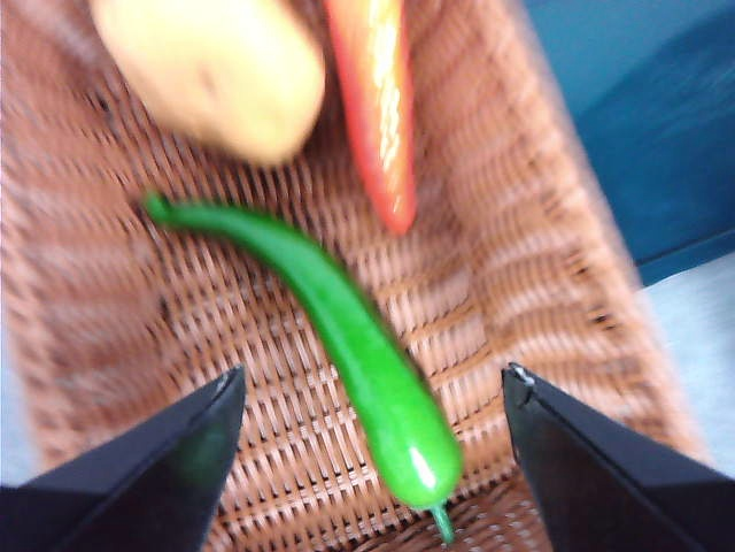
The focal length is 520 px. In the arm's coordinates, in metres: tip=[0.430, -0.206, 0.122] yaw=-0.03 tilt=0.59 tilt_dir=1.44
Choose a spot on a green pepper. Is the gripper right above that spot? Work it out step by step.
Green pepper: at (346, 323)
Spot straight below the gripper: (364, 386)
Gap right in the image ≈ -0.007 m
Gap up in the image ≈ 0.024 m
Image right, in the arm's axes = (cos(yaw), sin(yaw)) = (cos(-0.03), sin(-0.03)) = (1.000, -0.030)
Image up, in the arm's axes = (-sin(yaw), cos(yaw)) = (0.030, 1.000)
Move = gap right × image right + gap up × image up = -0.007 × (1.000, -0.030) + 0.024 × (0.030, 1.000) = (-0.006, 0.024) m
Goal = tip + move = (0.430, -0.206) + (-0.006, 0.024) = (0.424, -0.182) m
Length of the move = √((-0.006)² + 0.024²) = 0.025 m
Lined up (within 0.02 m)? 0.025 ≥ 0.02, so no
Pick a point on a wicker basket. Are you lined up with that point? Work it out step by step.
Wicker basket: at (540, 277)
Spot straight below the gripper: (364, 386)
Gap right in the image ≈ 0.068 m
Gap up in the image ≈ 0.041 m
Image right, in the arm's axes = (cos(yaw), sin(yaw)) = (cos(-0.03), sin(-0.03)) = (1.000, -0.030)
Image up, in the arm's axes = (-sin(yaw), cos(yaw)) = (0.030, 1.000)
Move = gap right × image right + gap up × image up = 0.068 × (1.000, -0.030) + 0.041 × (0.030, 1.000) = (0.069, 0.039) m
Goal = tip + move = (0.430, -0.206) + (0.069, 0.039) = (0.499, -0.167) m
Length of the move = √(0.069² + 0.039²) = 0.079 m
Lined up (within 0.02 m)? 0.079 ≥ 0.02, so no
